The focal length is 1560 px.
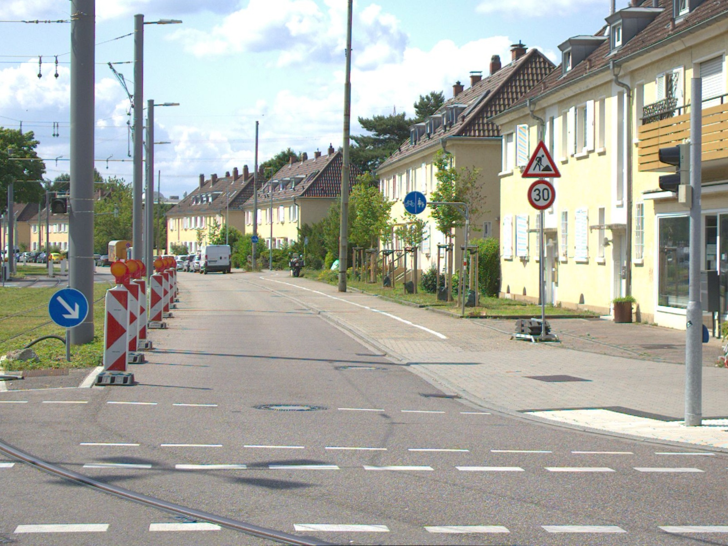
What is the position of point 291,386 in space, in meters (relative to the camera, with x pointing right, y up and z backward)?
(-0.92, -1.44, -19.87)

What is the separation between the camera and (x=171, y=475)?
11.2 metres

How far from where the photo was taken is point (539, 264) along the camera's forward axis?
50624 millimetres

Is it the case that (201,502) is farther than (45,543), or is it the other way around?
(201,502)

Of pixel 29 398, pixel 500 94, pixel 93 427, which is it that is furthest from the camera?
pixel 500 94

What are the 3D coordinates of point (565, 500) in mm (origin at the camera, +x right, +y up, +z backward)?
(1352, -1518, -10454)

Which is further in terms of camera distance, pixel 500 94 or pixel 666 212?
pixel 500 94

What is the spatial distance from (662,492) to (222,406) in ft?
23.3

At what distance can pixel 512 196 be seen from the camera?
6513cm

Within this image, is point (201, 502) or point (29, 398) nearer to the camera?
point (201, 502)

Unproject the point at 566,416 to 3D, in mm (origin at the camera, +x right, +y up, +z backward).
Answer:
(2199, -1548, -16903)

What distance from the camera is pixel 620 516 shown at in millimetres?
9829

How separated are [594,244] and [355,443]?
30033mm

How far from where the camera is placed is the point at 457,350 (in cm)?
2813

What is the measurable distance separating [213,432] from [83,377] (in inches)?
239

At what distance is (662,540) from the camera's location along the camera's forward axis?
896cm

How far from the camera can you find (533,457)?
516 inches

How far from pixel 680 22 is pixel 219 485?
102ft

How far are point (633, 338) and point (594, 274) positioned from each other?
12.0 meters

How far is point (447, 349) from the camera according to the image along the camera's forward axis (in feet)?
92.6

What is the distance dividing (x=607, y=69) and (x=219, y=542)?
3681cm

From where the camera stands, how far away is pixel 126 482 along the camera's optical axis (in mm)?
10796

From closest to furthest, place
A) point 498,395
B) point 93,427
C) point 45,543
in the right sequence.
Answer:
point 45,543 < point 93,427 < point 498,395
